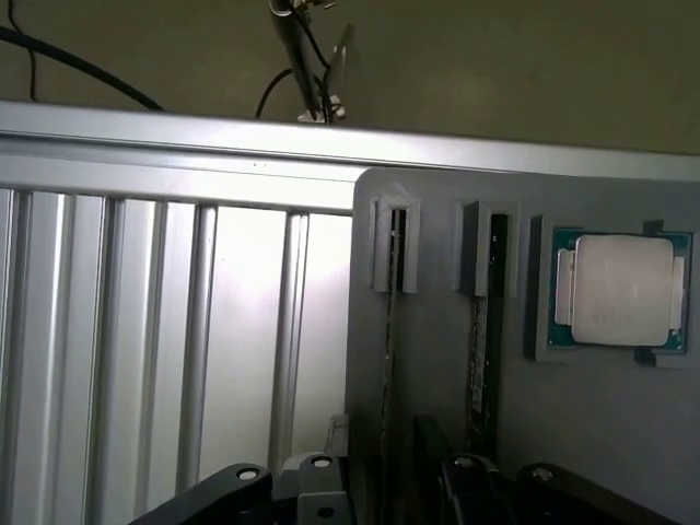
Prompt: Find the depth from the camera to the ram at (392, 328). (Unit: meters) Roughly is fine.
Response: That's 0.16 meters.

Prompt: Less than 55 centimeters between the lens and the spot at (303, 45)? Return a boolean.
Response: True

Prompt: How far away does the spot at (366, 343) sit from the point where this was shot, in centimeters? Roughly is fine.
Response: Roughly 18 centimeters from the viewpoint.

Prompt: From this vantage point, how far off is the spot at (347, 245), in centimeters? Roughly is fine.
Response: Close to 18 centimeters.

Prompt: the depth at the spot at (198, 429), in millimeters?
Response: The spot at (198, 429) sits about 187 millimeters away.

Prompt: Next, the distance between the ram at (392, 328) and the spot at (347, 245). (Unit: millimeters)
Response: Roughly 42 millimeters.

